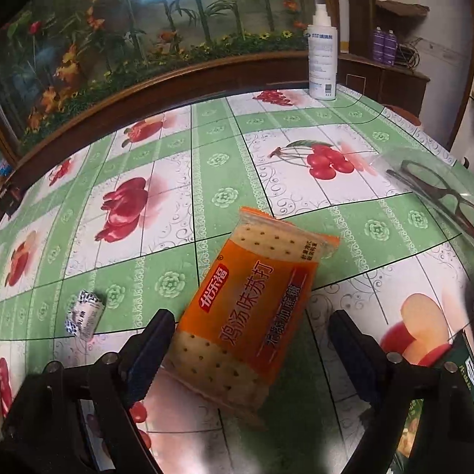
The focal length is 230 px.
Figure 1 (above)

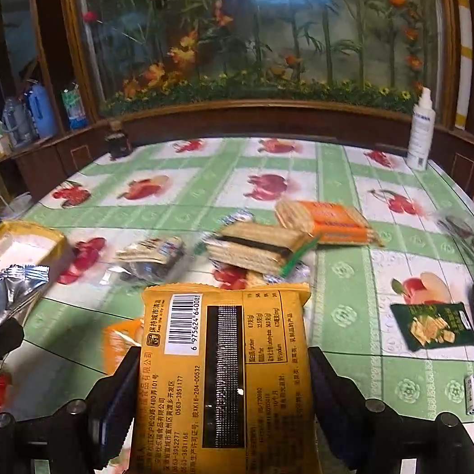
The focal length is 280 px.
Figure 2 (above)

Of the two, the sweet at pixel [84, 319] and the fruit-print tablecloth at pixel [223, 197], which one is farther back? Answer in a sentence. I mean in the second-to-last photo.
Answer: The fruit-print tablecloth is the more distant one.
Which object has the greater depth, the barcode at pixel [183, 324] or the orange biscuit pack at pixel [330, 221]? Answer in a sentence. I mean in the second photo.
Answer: The orange biscuit pack is farther.
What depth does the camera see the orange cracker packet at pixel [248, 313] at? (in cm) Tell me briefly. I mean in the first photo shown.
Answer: Looks like 10.7 cm.
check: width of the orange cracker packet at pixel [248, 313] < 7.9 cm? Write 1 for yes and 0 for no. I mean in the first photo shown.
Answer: 1
